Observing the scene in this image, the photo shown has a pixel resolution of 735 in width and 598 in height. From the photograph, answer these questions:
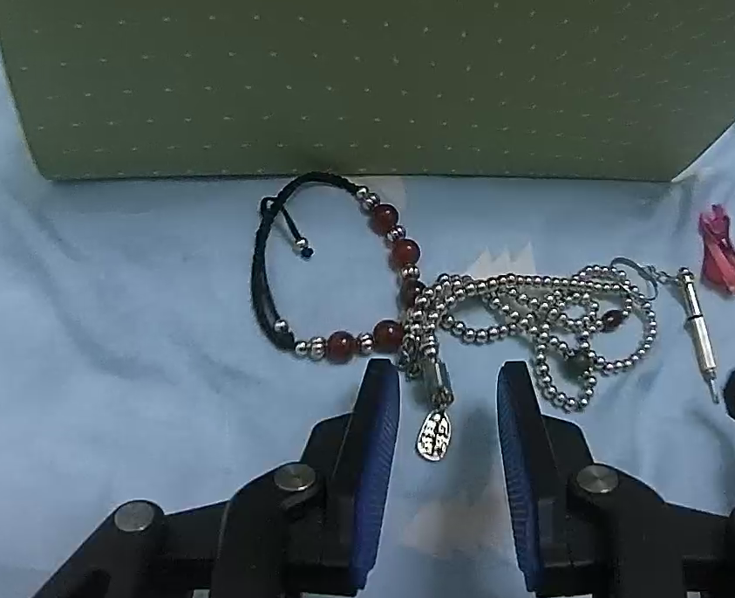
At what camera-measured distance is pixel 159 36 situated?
104 millimetres

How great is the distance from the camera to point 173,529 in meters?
0.079

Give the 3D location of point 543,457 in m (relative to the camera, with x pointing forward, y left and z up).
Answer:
(0.085, -0.029, -0.027)

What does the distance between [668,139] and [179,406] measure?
179 millimetres

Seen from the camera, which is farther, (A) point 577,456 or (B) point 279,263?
(B) point 279,263

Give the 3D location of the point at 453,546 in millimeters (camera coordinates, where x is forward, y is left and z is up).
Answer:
(120, -19, -61)

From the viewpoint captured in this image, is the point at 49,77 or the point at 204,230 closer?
the point at 49,77

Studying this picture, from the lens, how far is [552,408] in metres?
0.141

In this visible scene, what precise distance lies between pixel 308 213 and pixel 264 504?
0.093m

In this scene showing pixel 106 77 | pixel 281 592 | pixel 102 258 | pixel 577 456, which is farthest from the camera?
pixel 102 258

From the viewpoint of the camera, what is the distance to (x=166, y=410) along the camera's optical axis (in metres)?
0.124

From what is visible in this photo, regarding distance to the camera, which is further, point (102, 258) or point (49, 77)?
point (102, 258)

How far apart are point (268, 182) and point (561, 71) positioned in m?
0.090

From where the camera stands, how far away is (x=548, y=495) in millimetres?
76

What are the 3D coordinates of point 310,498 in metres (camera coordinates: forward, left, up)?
(0.081, 0.010, -0.031)

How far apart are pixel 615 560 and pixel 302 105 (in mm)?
122

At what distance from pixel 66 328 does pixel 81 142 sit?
0.049 meters

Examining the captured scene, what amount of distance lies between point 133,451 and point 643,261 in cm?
16.9

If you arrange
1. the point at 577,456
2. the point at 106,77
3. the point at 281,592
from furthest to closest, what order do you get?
the point at 106,77 → the point at 577,456 → the point at 281,592

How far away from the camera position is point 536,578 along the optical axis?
0.224 ft

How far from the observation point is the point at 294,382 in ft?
0.439

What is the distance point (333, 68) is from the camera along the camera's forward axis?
123 millimetres

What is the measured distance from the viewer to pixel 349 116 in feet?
0.455
